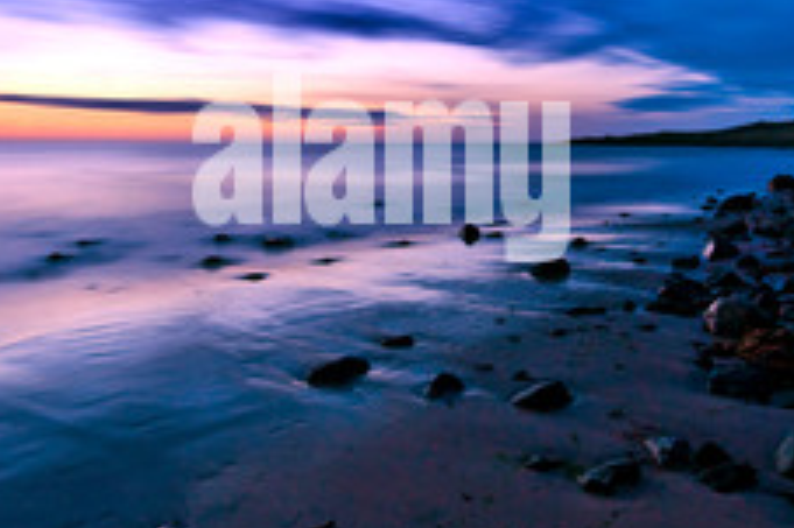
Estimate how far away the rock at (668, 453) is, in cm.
424.6
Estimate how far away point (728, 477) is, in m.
3.875
